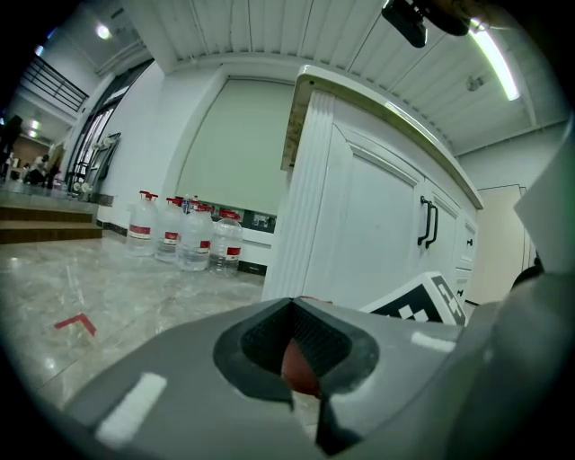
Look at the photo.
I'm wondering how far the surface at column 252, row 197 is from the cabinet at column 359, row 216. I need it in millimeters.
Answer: About 1271 millimeters.
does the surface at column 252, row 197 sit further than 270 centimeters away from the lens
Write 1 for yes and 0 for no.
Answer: 0
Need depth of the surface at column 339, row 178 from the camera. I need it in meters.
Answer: About 0.216 meters.
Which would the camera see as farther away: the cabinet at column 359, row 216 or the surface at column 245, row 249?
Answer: The surface at column 245, row 249.
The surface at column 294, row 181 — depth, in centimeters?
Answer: About 20.5 centimeters.
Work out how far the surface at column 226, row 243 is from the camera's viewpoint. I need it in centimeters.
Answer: About 94.2 centimeters.
